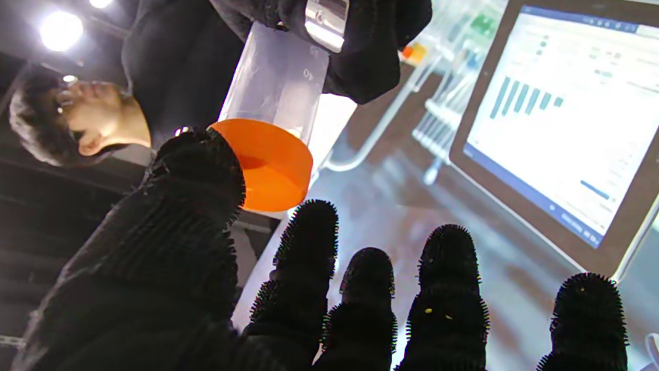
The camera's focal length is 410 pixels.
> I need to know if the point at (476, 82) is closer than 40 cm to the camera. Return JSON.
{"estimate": false}
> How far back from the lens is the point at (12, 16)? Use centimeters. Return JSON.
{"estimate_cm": 384.4}
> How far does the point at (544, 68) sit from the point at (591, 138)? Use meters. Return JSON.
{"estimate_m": 0.173}
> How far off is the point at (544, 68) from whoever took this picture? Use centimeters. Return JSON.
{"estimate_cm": 74.0}
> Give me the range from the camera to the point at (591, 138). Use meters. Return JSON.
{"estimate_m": 0.632}
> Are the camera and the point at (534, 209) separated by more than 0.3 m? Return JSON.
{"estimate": true}
